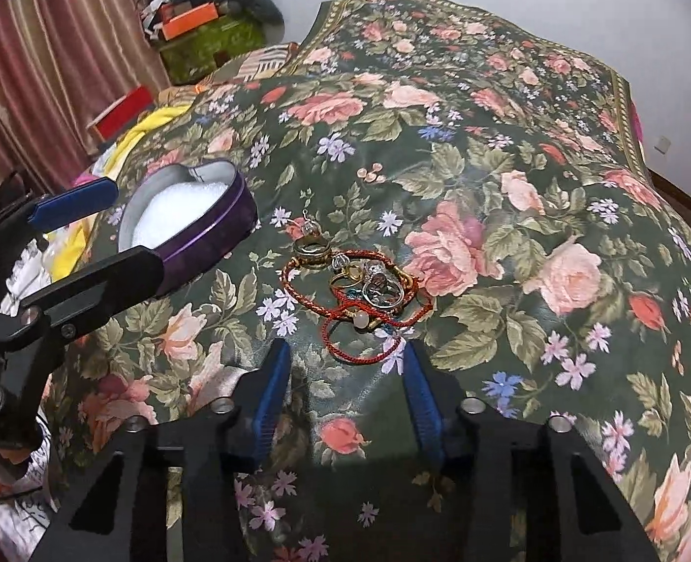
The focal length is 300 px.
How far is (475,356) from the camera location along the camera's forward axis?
12.1 centimetres

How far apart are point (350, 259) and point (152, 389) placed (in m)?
0.139

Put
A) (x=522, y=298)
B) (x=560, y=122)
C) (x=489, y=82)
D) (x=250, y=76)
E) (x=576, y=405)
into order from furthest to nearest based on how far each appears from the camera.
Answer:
(x=250, y=76) > (x=560, y=122) > (x=489, y=82) > (x=522, y=298) > (x=576, y=405)

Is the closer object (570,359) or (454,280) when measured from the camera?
(570,359)

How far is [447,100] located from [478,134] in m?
0.079

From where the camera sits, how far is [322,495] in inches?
4.18

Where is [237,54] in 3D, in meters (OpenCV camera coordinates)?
(-0.576, -1.211, 1.222)

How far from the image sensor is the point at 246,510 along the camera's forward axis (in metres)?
0.101

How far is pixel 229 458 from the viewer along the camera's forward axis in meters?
0.065

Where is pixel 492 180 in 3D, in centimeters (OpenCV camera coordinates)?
(9.1, -6.1, 16.4)

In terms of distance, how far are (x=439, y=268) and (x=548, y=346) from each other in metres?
0.075

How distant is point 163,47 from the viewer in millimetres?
1056

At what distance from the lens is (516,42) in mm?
417

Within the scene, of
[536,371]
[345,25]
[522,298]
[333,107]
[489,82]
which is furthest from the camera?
[345,25]

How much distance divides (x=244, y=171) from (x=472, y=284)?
0.630 ft

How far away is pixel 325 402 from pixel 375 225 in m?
0.105

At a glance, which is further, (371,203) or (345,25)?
(345,25)

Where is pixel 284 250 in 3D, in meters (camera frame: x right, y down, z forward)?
(-0.038, -0.019, 0.187)

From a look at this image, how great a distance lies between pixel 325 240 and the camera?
0.182 metres

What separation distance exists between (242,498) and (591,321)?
0.168m

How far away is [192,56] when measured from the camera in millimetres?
1108

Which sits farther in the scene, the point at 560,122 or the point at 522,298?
the point at 560,122

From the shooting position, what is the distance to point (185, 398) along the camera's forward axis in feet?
0.442
